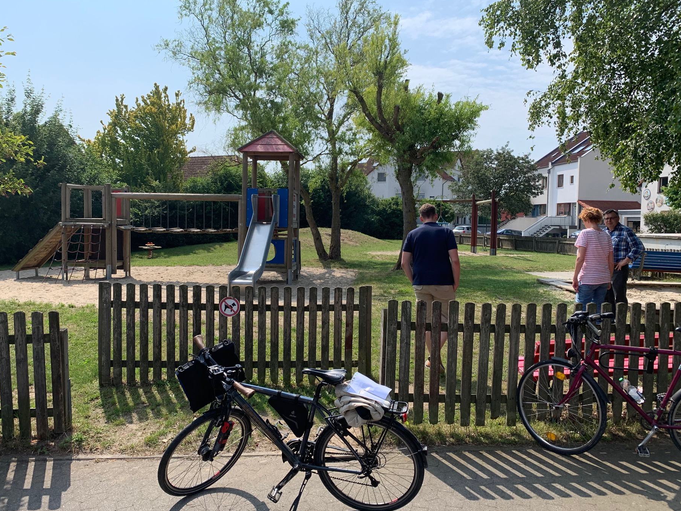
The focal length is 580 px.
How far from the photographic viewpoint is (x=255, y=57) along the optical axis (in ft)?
72.9

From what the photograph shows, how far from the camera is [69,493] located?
3710 mm

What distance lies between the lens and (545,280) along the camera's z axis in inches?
624

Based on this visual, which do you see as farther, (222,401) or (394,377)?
(394,377)

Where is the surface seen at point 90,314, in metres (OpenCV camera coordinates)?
(-4.35, 1.02, 9.93)

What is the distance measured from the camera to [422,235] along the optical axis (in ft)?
20.2

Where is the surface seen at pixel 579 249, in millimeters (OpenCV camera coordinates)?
(2819, -74, 6913)

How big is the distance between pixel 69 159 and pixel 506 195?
38.4 meters

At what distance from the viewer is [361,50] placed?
2202 centimetres

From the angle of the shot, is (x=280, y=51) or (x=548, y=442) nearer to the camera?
(x=548, y=442)

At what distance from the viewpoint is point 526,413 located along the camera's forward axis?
477 centimetres

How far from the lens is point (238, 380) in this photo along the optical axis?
3749 millimetres

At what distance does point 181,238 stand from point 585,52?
942 inches

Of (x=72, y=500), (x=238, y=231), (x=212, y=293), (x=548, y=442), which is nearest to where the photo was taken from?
(x=72, y=500)

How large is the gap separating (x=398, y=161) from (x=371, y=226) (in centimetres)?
2477

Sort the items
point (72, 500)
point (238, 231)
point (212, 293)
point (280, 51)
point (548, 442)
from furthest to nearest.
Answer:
point (280, 51) → point (238, 231) → point (212, 293) → point (548, 442) → point (72, 500)

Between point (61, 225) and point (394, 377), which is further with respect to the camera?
point (61, 225)

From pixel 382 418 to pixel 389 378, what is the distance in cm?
144

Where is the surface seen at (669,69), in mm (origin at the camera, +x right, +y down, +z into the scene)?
(3865, -2179, 6900)

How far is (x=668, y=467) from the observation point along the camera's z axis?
425 cm

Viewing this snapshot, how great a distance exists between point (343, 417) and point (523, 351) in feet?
14.2

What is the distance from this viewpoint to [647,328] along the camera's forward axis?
490 centimetres

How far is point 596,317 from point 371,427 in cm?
207
